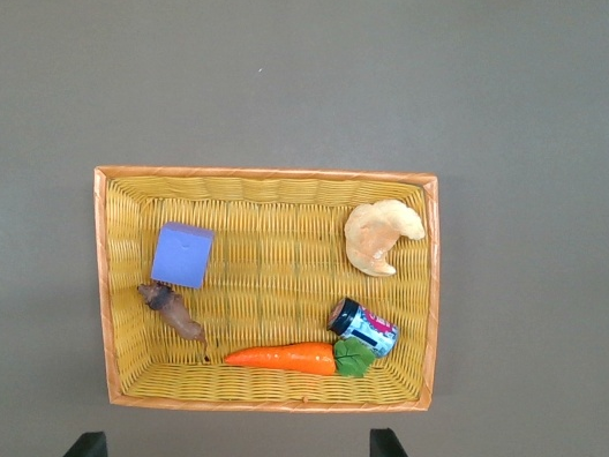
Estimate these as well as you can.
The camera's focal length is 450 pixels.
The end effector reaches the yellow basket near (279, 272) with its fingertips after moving 3 cm to the right, 1 cm up and 42 cm forward.
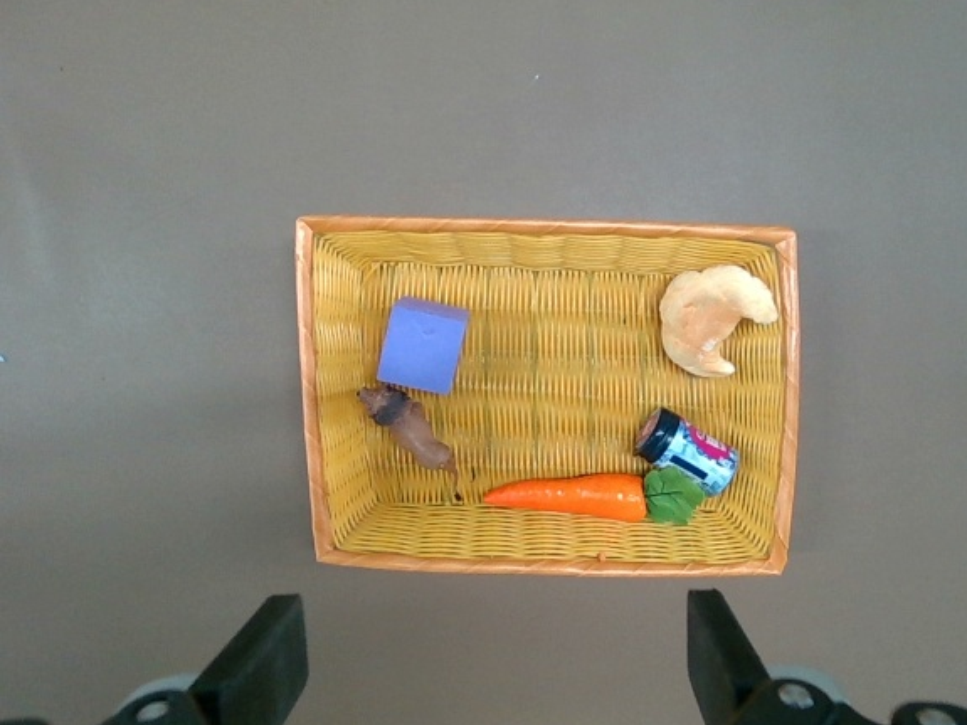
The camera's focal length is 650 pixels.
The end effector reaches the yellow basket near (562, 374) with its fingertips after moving 3 cm to the right, 0 cm up and 42 cm forward.
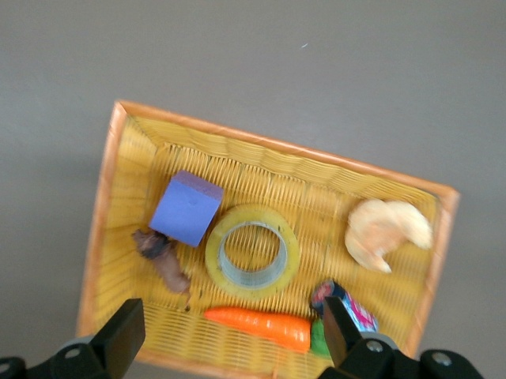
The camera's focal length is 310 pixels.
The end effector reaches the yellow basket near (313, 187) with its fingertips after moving 9 cm to the right, 4 cm up and 24 cm forward.
